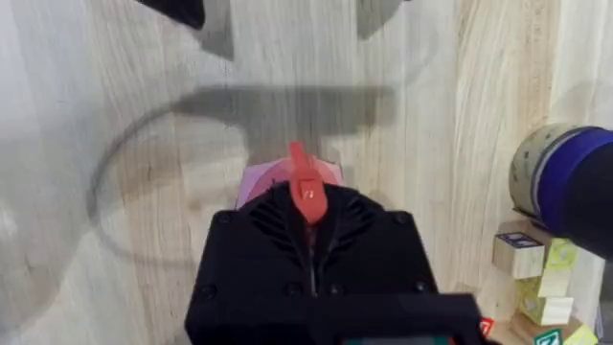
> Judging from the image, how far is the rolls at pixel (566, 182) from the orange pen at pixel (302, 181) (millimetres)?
Roughly 232 mm.
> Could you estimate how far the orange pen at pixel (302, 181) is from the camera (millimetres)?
The camera is 161 mm from the orange pen at pixel (302, 181).
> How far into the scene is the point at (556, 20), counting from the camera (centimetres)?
29.6 cm from the camera.
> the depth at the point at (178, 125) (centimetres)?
It's about 26.2 cm away.
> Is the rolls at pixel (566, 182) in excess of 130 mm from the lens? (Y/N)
Y
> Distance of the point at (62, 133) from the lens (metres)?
I'd say 0.250 m.
